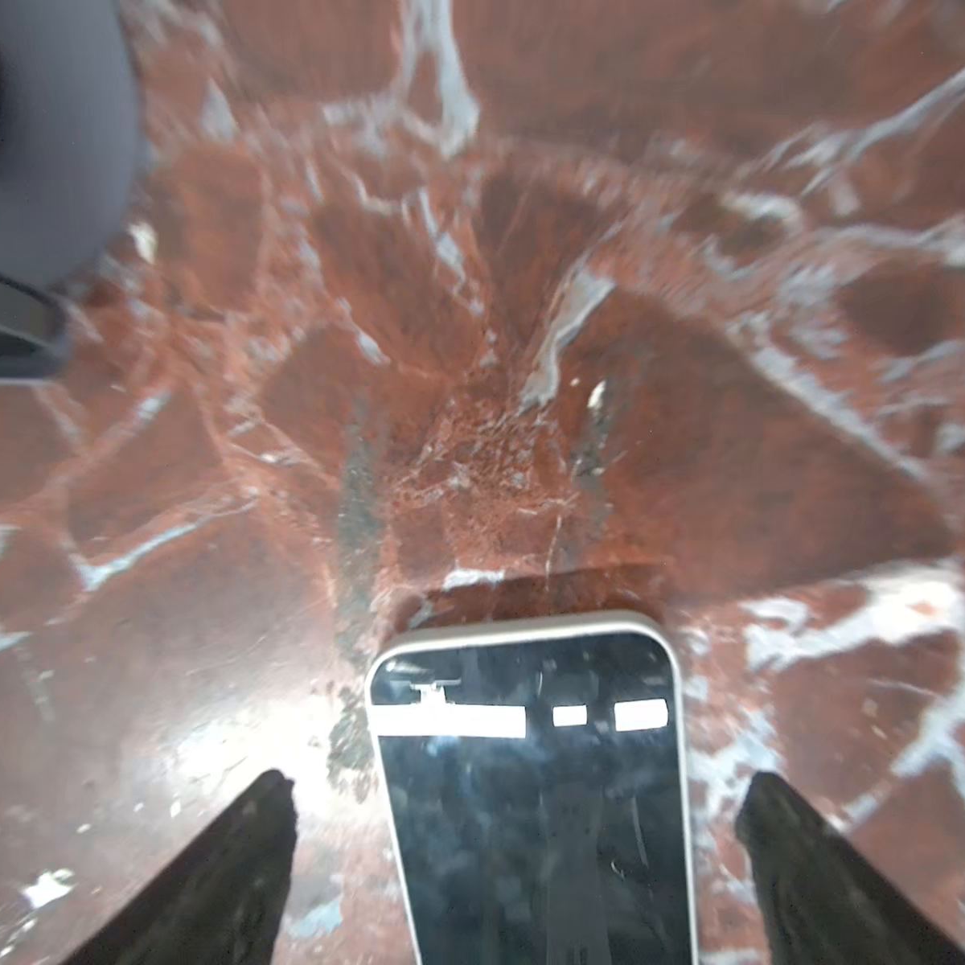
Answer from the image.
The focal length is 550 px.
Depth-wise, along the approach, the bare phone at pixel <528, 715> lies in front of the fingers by 2.8 cm.
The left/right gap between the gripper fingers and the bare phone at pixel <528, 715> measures 0.5 cm right.
